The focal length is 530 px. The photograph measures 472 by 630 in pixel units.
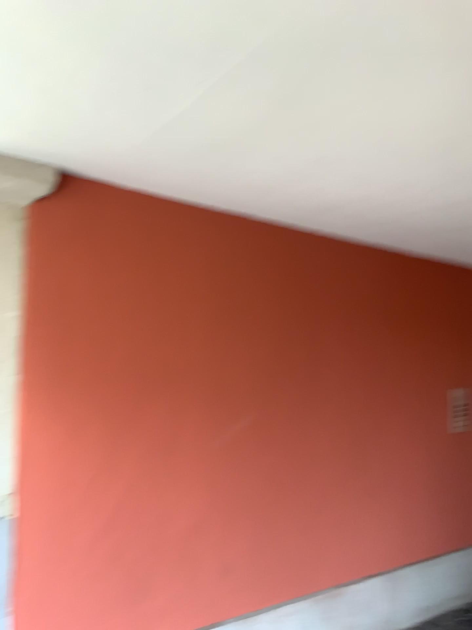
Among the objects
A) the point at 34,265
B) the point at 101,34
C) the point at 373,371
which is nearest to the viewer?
the point at 101,34

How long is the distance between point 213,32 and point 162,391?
1423mm

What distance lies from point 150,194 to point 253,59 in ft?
3.41

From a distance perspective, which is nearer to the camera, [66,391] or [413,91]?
[413,91]

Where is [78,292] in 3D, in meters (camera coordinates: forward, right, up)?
(2.01, -0.60, 0.08)

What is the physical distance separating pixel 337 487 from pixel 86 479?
4.33 feet

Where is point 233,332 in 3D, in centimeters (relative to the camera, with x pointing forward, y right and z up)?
(239, -2, -9)

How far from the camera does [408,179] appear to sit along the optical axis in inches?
77.4

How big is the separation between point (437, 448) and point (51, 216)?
254 centimetres

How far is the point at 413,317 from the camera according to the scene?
3.11m

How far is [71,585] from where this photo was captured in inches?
75.3

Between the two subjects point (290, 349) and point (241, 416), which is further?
point (290, 349)

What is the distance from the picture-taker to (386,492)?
2.89m

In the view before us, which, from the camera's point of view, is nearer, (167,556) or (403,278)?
(167,556)

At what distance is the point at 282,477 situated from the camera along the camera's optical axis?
2.50 metres

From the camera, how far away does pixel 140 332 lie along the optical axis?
214 centimetres

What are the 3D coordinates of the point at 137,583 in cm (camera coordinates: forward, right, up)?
(206, -39, -106)

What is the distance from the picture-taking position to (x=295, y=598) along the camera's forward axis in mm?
2490

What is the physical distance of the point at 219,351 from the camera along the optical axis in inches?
92.2

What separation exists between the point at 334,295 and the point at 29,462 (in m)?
1.66

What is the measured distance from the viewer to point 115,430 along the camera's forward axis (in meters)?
2.05

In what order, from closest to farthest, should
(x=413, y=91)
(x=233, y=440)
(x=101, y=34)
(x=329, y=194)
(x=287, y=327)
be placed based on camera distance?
(x=101, y=34)
(x=413, y=91)
(x=329, y=194)
(x=233, y=440)
(x=287, y=327)

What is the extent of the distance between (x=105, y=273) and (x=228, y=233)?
24.5 inches
